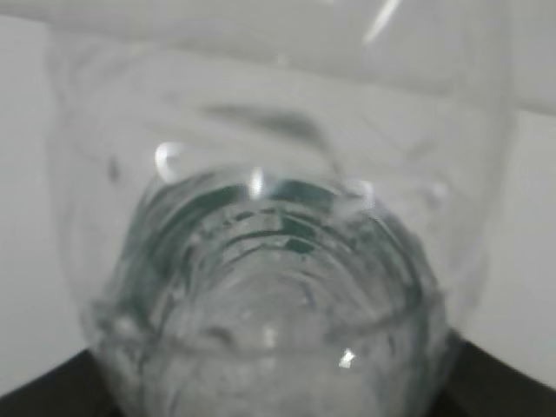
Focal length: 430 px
Give me the depth of the spot at pixel (539, 314). In mm, please. Just the number. -> 192
Give me the depth of the spot at pixel (70, 171). In mm, please. Just the number. -> 237
Give me the depth of the spot at pixel (381, 351). In mm, please. Just the number. -> 95
Give me the depth of the spot at pixel (526, 54). In mm, please. Just the number. -> 331
Give me the depth of the spot at pixel (516, 89). In mm, please. Just the number. -> 352
Give me the depth of the spot at pixel (459, 349). In mm, please. Just the number. -> 78
What's the range from the camera to the spot at pixel (214, 76), in mm? Just the number. -> 341
